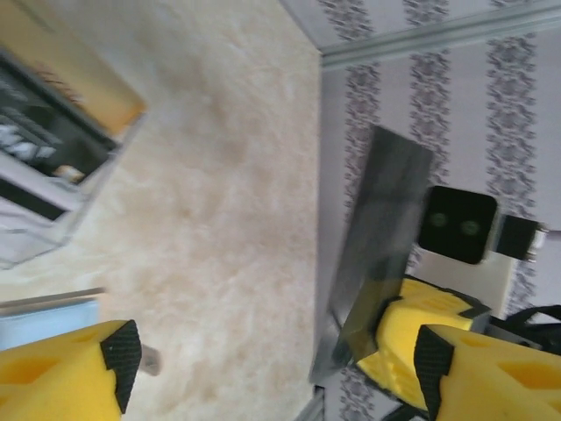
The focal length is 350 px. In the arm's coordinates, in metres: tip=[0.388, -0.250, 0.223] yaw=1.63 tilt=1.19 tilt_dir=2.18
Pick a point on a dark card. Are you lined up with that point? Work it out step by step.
Dark card: pixel (378, 237)
Spot straight below the gripper: left of the picture
Offset right in the picture ≈ 0.036 m
Offset up in the picture ≈ 0.028 m
Picture right, in the arm's axes = (cos(yaw), sin(yaw)) = (cos(1.63), sin(1.63)) = (-0.059, 0.998)
Picture up, in the arm's axes = (-sin(yaw), cos(yaw)) = (-0.998, -0.059)
Move = offset right × picture right + offset up × picture up = 0.036 × (-0.059, 0.998) + 0.028 × (-0.998, -0.059) = (-0.030, 0.034) m
New position = tip + move = (0.388, -0.250) + (-0.030, 0.034) = (0.358, -0.216) m
Length of the move = √((-0.030)² + 0.034²) = 0.045 m
Lined up (within 0.02 m)? 0.045 ≥ 0.02, so no
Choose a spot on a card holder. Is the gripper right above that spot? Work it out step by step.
Card holder: pixel (53, 150)
Spot straight below the gripper: left of the picture
Offset right in the picture ≈ 0.033 m
Offset up in the picture ≈ 0.075 m
Picture right, in the arm's axes = (cos(yaw), sin(yaw)) = (cos(1.63), sin(1.63)) = (-0.059, 0.998)
Picture up, in the arm's axes = (-sin(yaw), cos(yaw)) = (-0.998, -0.059)
Move = offset right × picture right + offset up × picture up = 0.033 × (-0.059, 0.998) + 0.075 × (-0.998, -0.059) = (-0.077, 0.029) m
New position = tip + move = (0.388, -0.250) + (-0.077, 0.029) = (0.311, -0.221) m
Length of the move = √((-0.077)² + 0.029²) = 0.082 m
Lined up (within 0.02 m)? 0.082 ≥ 0.02, so no
